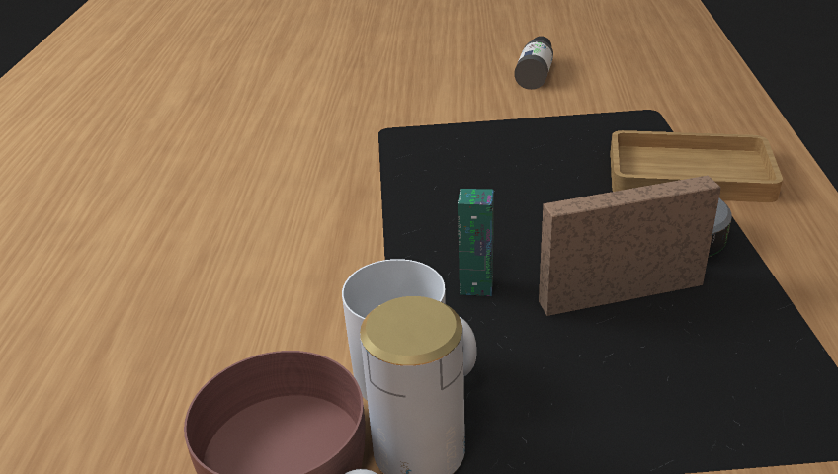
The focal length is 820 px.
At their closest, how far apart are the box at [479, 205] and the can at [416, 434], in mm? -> 151 millimetres
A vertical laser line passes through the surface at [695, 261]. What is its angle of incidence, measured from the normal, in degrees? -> 90 deg
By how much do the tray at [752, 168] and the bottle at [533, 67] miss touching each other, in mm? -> 176 millimetres
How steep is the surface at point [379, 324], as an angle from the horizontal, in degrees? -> 0 deg
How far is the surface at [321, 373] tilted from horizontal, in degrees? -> 88 deg
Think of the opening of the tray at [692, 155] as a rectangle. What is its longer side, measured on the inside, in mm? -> 156 millimetres
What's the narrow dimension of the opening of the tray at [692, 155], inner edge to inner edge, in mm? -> 93 millimetres
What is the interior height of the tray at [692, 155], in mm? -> 17 millimetres
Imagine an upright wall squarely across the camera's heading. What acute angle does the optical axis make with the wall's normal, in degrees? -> 35 deg
